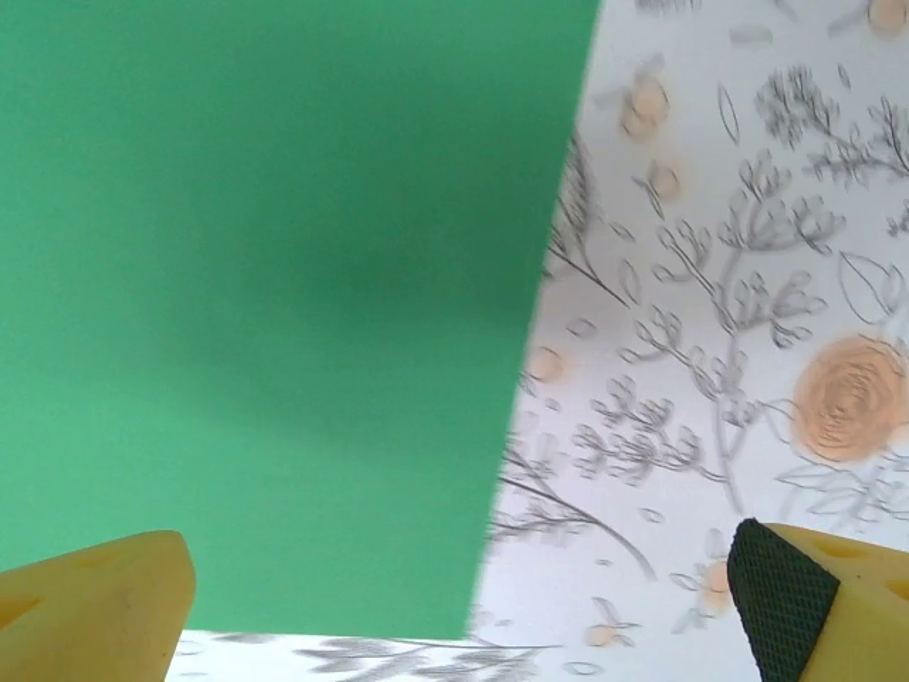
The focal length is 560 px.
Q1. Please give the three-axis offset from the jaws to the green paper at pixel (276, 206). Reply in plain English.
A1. Move the gripper 0.042 m to the left, 0.046 m up and 0.058 m forward.

